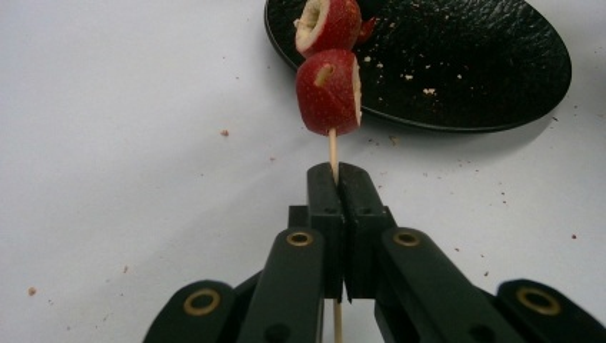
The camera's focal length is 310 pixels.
In the depth comparison of the surface at (189, 146) and the surface at (247, 255), the closer one is the surface at (247, 255).
Looking through the camera, the surface at (73, 306) is about 5 inches away.
The distance between the lens and the surface at (37, 60) is 8 inches.
Looking through the camera, the surface at (199, 263) is about 5 inches away.
From the lens, the surface at (438, 83) is about 8 inches away.
